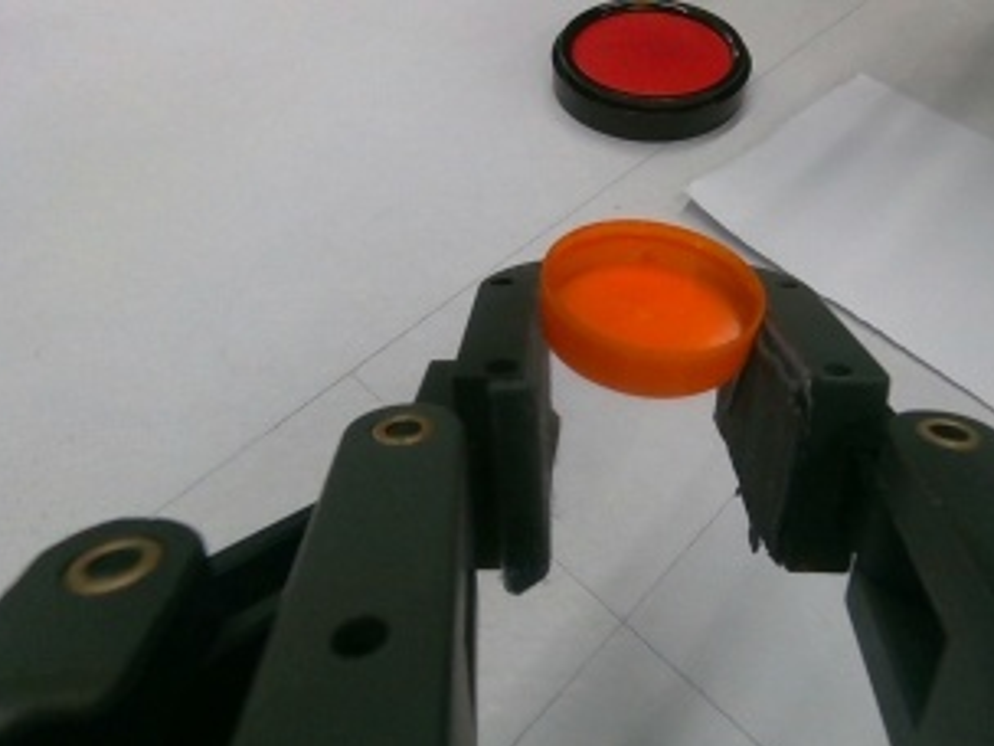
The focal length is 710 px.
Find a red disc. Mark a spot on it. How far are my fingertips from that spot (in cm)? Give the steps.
Where the fingertips would meet: pixel (620, 362), depth ≈ 10.8 cm
Red disc: pixel (649, 53), depth ≈ 24.6 cm
Ahead = object depth - fingertip depth = 24.6 - 10.8 = 13.8 cm
Right of the fingertips ≈ 1.6 cm
Down from the fingertips ≈ -11.3 cm
Distance = √(ahead² + right² + down²) = √(13.8² + 1.6² + (-11.3)²) = 17.9 cm
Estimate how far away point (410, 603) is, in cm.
5.3
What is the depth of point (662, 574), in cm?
15.3
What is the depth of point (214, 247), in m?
0.205
